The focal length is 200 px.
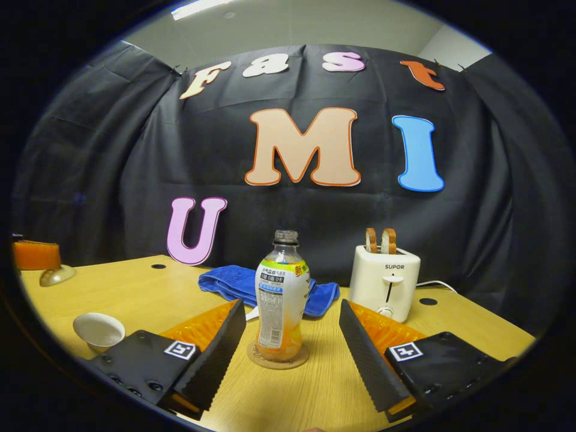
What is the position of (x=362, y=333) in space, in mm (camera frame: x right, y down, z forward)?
(43, 79, 87)

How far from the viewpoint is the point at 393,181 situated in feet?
1.695

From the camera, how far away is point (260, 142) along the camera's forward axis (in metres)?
0.637

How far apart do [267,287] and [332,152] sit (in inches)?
20.44

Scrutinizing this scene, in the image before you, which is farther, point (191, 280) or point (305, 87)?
point (305, 87)

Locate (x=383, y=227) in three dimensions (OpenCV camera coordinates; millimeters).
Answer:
(291, 39, 528)

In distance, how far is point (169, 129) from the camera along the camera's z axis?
0.796 m

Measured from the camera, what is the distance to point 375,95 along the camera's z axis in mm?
525

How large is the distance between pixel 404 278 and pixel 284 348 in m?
0.245

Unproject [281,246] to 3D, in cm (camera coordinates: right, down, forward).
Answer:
(-0.7, 3.8, 21.0)

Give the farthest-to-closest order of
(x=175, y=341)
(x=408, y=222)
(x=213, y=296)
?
(x=408, y=222) → (x=213, y=296) → (x=175, y=341)

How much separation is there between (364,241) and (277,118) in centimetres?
57.5

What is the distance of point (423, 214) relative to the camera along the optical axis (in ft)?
1.582

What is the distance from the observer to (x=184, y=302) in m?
0.375

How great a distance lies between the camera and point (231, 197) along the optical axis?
26.67 inches

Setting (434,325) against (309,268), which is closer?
(434,325)

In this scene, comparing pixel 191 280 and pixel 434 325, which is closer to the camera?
pixel 434 325

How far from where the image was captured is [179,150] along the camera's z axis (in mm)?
768

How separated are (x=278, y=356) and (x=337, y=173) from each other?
55.0 centimetres

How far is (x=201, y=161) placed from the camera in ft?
2.372

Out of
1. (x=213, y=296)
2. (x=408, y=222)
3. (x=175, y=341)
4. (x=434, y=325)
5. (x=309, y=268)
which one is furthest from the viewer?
(x=309, y=268)

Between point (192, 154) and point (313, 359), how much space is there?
903 millimetres

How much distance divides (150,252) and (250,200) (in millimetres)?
655
